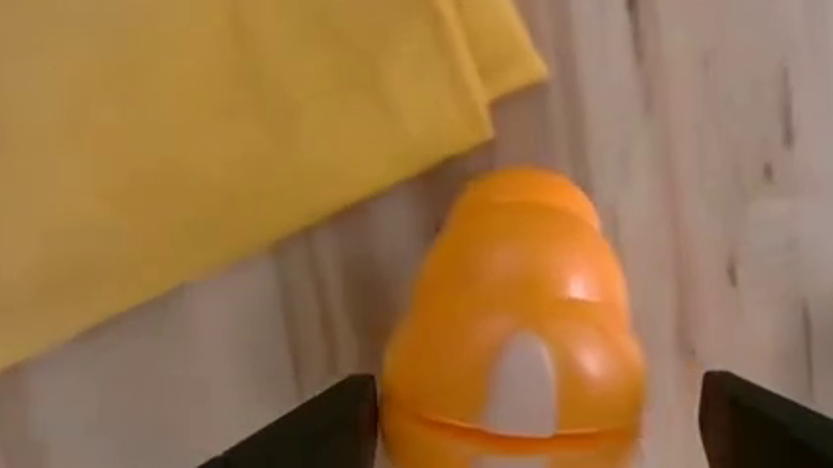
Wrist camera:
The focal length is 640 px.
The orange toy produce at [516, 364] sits 0.02 m from the gripper's fingertips.
